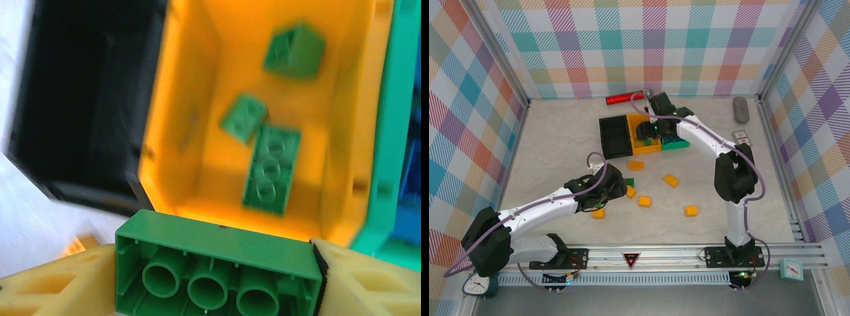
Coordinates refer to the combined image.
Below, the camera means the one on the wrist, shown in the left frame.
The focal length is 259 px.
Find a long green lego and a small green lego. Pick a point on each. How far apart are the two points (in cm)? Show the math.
Long green lego: pixel (217, 244), depth ~ 8.0 cm
Small green lego: pixel (243, 118), depth ~ 19.1 cm
Gap in the image plane ~ 6.1 cm
Depth gap = 19.1 - 8.0 = 11.1 cm
Total distance = sqrt(gap in the image plane**2 + depth gap**2) = sqrt(6.1**2 + 11.1**2) = 12.7 cm
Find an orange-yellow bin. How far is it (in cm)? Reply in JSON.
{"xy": [178, 98], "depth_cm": 16.7}
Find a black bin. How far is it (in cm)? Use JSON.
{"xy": [86, 98], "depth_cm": 24.8}
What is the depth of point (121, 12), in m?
0.215
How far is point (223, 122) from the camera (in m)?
0.196
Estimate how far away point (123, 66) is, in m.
0.258
